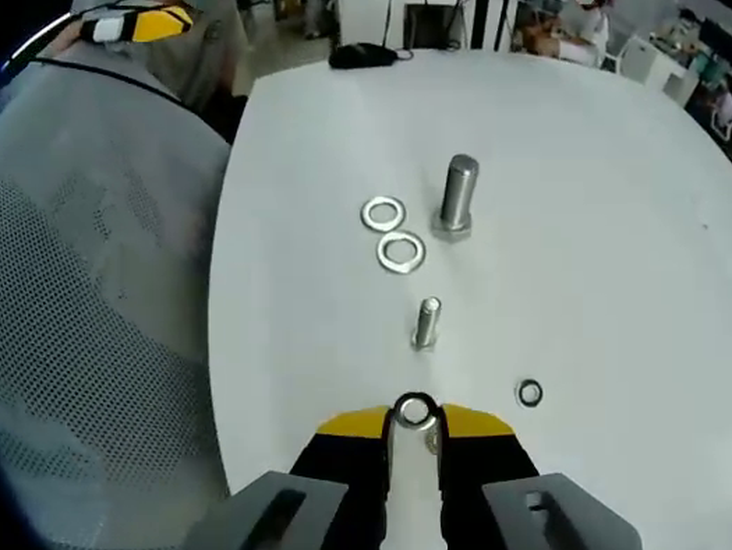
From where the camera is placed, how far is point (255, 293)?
21.5 cm

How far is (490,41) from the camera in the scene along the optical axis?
1419 mm

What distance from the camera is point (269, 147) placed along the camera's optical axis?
0.305 m

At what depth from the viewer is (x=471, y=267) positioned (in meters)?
0.208

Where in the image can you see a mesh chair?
[75,332]

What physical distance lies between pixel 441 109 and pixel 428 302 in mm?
287

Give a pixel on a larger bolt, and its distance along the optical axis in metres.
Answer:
(458, 197), 0.183 metres

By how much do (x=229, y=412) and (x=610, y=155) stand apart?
49.0 centimetres

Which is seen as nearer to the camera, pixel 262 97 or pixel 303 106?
pixel 303 106

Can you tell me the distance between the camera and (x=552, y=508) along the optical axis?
3.9cm

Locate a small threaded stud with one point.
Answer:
(425, 321)

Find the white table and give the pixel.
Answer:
(605, 221)

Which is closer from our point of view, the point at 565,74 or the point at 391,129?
the point at 391,129

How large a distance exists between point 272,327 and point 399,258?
0.105 meters

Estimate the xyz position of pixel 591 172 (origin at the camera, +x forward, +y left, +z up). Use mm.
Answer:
(249, -252, 120)

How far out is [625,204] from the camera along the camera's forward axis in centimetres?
22.4

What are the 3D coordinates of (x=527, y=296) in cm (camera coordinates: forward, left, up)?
(19.1, -11.7, -1.6)

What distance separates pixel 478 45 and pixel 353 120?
630mm

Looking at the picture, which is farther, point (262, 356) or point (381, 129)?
point (381, 129)

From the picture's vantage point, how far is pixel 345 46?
38.2 centimetres

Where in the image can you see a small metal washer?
[414,411]

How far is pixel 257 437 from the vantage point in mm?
165
